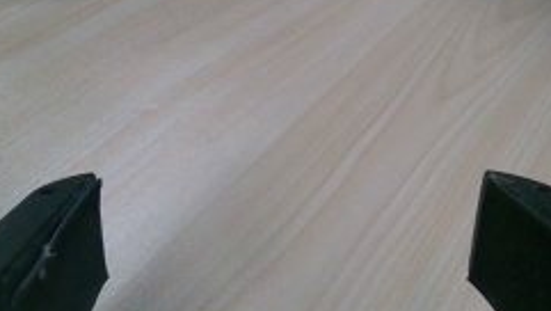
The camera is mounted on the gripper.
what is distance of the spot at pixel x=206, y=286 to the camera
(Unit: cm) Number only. 14.5
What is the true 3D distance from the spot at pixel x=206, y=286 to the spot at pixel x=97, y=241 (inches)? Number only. 2.2
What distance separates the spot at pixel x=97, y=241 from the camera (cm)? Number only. 9.5
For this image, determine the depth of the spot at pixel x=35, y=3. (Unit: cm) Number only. 17.5
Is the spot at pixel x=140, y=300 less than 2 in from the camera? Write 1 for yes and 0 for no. 0
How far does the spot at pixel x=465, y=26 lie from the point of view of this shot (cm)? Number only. 25.7
